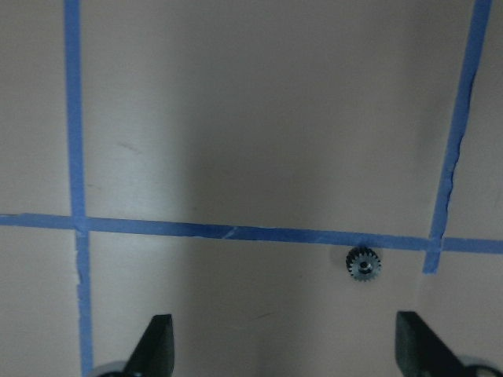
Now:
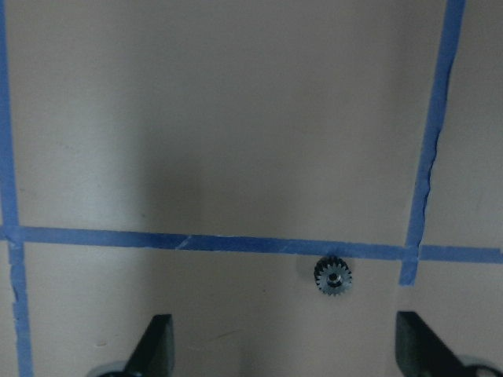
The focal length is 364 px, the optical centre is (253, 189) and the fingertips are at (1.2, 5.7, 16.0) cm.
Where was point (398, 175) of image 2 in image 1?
[423, 174]
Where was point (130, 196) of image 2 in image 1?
[183, 191]
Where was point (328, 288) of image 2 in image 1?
[360, 275]
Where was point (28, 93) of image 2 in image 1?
[97, 98]
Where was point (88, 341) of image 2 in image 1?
[142, 319]
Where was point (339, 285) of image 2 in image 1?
[369, 272]
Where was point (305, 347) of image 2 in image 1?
[337, 328]
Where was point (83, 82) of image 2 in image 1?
[143, 86]
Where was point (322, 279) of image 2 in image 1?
[354, 267]
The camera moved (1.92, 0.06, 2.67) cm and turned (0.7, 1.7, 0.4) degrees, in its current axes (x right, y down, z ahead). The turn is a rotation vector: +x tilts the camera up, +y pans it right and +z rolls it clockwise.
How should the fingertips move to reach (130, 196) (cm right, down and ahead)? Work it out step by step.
In image 1: (183, 191)
Lens distortion: small
Corrected for the turn = (183, 191) rotated by (-0.7, -1.7, -0.4) degrees = (172, 196)
Parallax in x = 172 − 130 = 42 px
Pixels from centre = 172 − 253 = -81 px
Depth = (focal length × move right − pixels from centre × move ahead) ÷ parallax = (364 × 1.92 − (-81) × 2.67) ÷ 42 = (698.88 − (-216.27)) ÷ 42 = 915.15 ÷ 42 = 21.8 cm
Right of the camera = (x − centre x) × depth ÷ focal length = (130 − 253) × 21.8 ÷ 364 = -7.4 cm
Down from the camera = (y − centre y) × depth ÷ focal length = (196 − 189) × 21.8 ÷ 364 = 0.4 cm
Offset = (right, down, depth) − fingertips = (-7.4, 0.4, 21.8) − (1.2, 5.7, 16.0) = (-8.6, -5.3, 5.8) cm
Is that point where the fingertips would close? no
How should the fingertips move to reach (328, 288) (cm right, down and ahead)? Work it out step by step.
In image 1: (360, 275)
Lens distortion: small
Corrected for the turn = (360, 275) rotated by (-0.7, -1.7, -0.4) degrees = (349, 278)
Parallax in x = 349 − 328 = 21 px
Pixels from centre = 349 − 253 = 96 px
Depth = (focal length × move right − pixels from centre × move ahead) ÷ parallax = (364 × 1.92 − 96 × 2.67) ÷ 21 = (698.88 − 256.32) ÷ 21 = 442.56 ÷ 21 = 21.1 cm
Right of the camera = (x − centre x) × depth ÷ focal length = (328 − 253) × 21.1 ÷ 364 = 4.3 cm
Down from the camera = (y − centre y) × depth ÷ focal length = (288 − 189) × 21.1 ÷ 364 = 5.7 cm
Offset = (right, down, depth) − fingertips = (4.3, 5.7, 21.1) − (1.2, 5.7, 16.0) = (3.1, 0.0, 5.1) cm
Is that point where the fingertips would close? no
